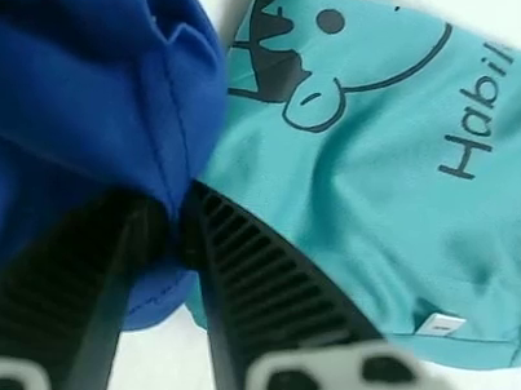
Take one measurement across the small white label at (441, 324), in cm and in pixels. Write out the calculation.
Physical size ≈ 1.5 cm
Edge pixels: (423, 323), (460, 327)
Size in pixels = √((460 - 423)² + (327 - 323)²) = 37 px
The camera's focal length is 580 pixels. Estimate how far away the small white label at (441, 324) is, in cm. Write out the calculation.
Distance = focal length · physical size / size in pixels = 580 · 1.5 / 37 = 23.5 cm
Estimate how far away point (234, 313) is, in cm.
9.1
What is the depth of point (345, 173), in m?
0.231
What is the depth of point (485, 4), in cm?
25.8
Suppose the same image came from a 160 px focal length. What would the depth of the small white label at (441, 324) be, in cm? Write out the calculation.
Distance = focal length · physical size / size in pixels = 160 · 1.5 / 37 = 6.5 cm
